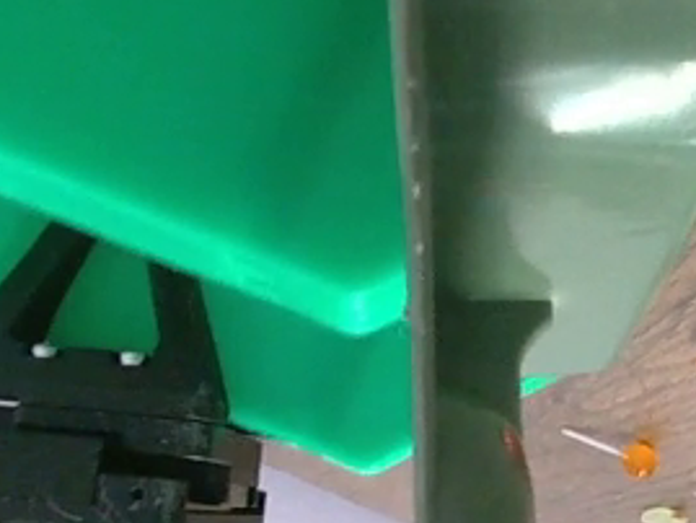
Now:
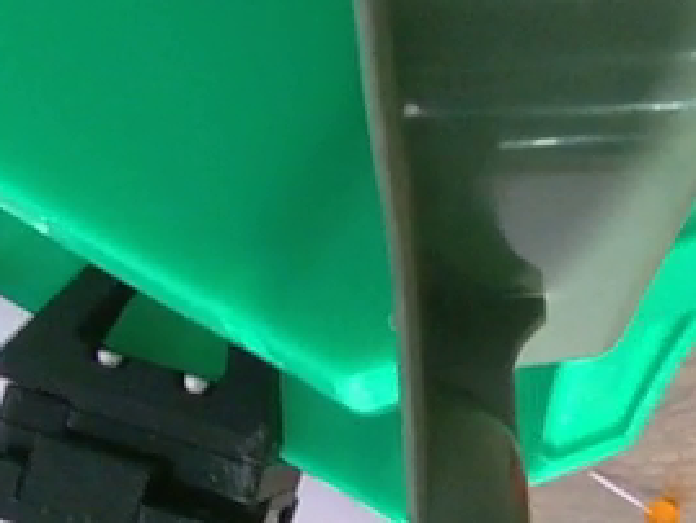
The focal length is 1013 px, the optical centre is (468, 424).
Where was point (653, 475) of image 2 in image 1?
[623, 417]
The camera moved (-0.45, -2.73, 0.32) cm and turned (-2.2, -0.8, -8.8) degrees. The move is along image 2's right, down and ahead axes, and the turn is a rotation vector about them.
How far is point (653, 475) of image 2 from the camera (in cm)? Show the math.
Match in image 1: (623, 417)
Lens distortion: small
Corrected for the turn = (623, 417) rotated by (2.2, 0.8, 8.8) degrees = (640, 403)
Shift in y = 403 - 475 = -72 px
Pixels from centre = 403 - 424 = -21 px
Depth = (focal length * move down - pixels from centre * move ahead) / shift = (1013 * (-2.73) - (-21) * 0.32) / (-72) = (-2765.49 - (-6.72)) / (-72) = -2758.77 / (-72) = 38.3 cm
